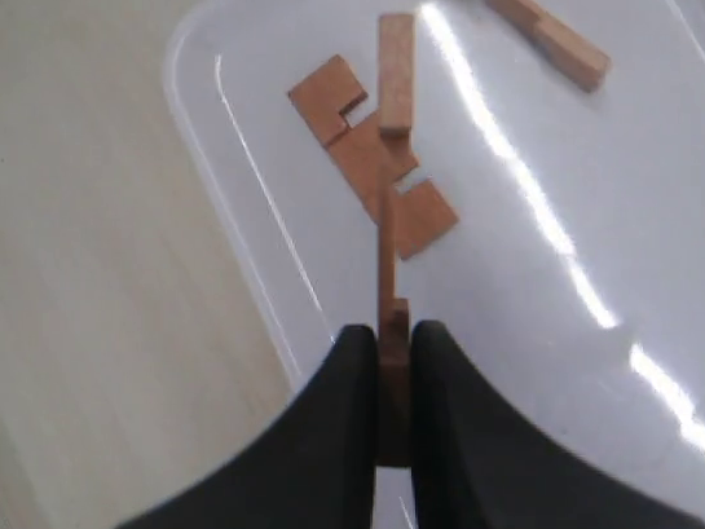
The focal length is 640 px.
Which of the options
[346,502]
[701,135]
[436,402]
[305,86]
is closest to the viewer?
[346,502]

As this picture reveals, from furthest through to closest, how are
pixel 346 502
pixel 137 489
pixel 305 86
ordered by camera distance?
pixel 137 489, pixel 305 86, pixel 346 502

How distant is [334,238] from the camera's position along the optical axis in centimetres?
23.6

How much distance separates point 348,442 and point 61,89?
23.8 centimetres

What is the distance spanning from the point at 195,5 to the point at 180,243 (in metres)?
0.093

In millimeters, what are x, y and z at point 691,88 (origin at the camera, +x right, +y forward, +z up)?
(112, 207, 58)

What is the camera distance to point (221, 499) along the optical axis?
6.4 centimetres

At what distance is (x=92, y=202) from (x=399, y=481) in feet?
0.526

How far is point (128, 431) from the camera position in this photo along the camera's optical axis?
0.843 feet

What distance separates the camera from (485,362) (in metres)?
0.224

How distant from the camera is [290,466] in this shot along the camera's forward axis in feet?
0.234

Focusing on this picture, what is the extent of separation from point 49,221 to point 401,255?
14.6cm

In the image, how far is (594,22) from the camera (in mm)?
214

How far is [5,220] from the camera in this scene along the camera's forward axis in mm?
268

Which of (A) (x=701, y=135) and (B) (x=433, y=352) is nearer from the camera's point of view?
(B) (x=433, y=352)

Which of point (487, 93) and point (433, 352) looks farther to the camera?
point (487, 93)

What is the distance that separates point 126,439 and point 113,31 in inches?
6.37

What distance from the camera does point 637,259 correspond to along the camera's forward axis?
0.696ft

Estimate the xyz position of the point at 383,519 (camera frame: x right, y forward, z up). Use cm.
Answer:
(1.1, 23.4, -9.0)

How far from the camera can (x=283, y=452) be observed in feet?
0.247

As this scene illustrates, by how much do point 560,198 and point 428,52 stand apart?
0.071 m

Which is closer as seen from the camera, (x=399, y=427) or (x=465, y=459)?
(x=465, y=459)

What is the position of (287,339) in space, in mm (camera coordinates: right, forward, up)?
(-24, 240, -28)
